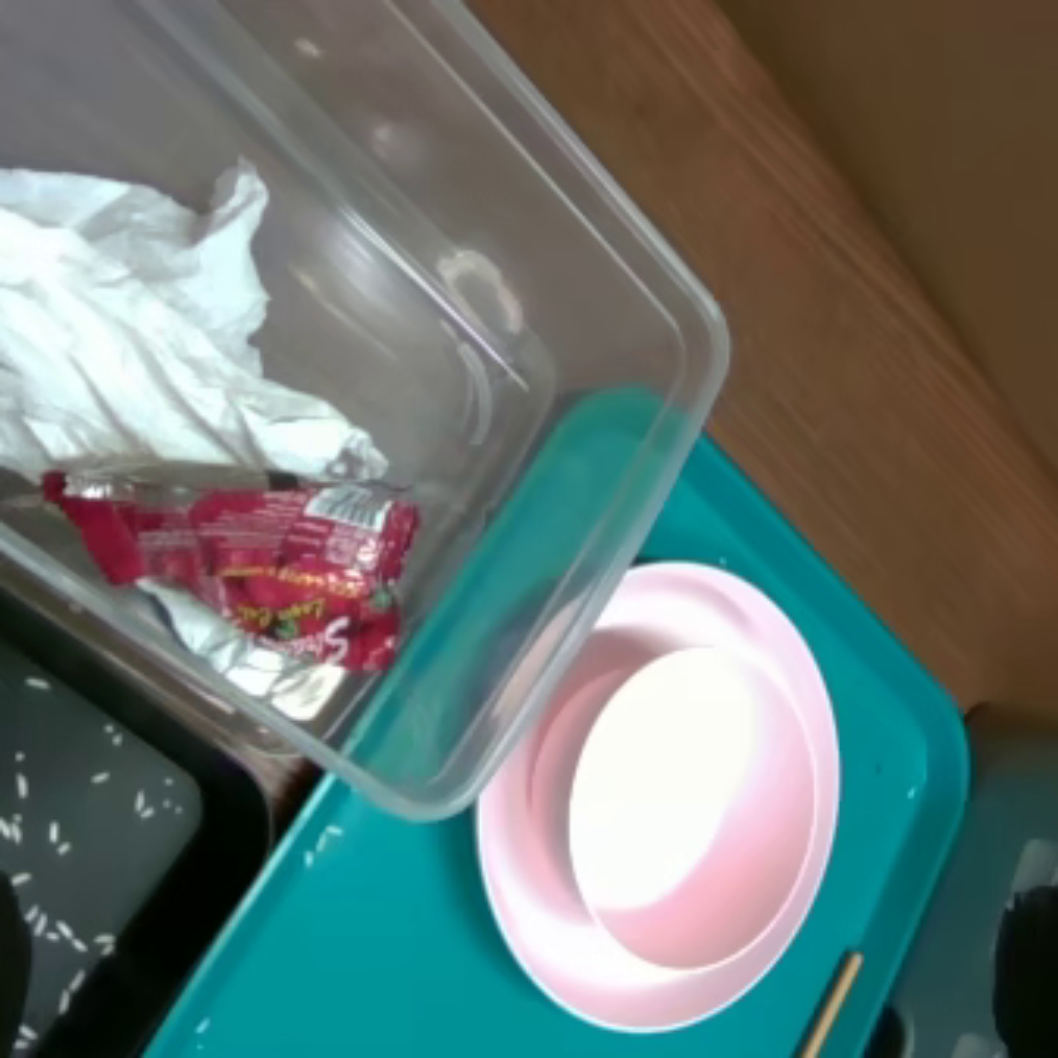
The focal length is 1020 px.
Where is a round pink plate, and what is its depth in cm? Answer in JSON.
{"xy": [683, 605], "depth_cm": 42.5}
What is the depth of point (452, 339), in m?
0.384
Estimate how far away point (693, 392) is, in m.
0.317
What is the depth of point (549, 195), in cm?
31.2
